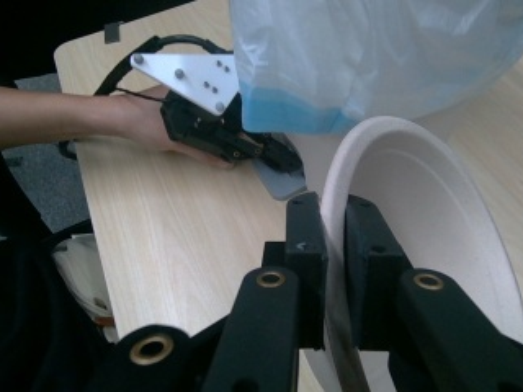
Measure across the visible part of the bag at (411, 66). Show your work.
Real size ~ 16.8 cm
Opposite edges: (237, 66), (510, 66)
Size in the image = 510 - 237 = 273 px
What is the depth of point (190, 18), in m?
0.536
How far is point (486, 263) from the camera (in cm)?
18.0
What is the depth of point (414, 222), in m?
0.189
